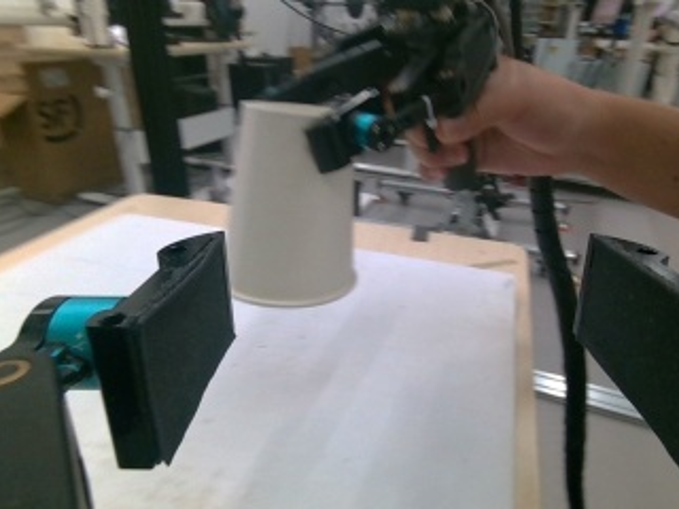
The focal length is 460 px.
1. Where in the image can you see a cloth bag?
no cloth bag in this image
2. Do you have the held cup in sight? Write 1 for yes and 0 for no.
1
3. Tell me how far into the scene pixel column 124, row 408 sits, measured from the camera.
around 67 millimetres
